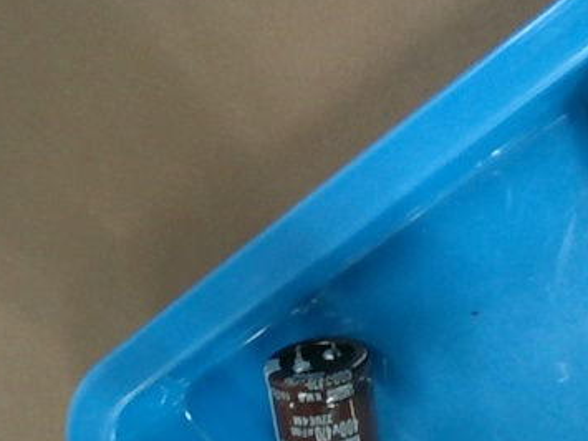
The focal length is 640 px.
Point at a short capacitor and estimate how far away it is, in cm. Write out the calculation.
Position in the image: (325, 428)
Opposite edges: (277, 439), (375, 422)
Span in pixels = √((375 - 277)² + (439 - 422)²) = 99 px
Physical span ≈ 2.8 cm
Depth = focal length × physical span / span in pixels = 640 × 2.8 / 99 = 18.1 cm
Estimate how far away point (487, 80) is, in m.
0.14
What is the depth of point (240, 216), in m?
0.19
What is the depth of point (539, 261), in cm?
18.2
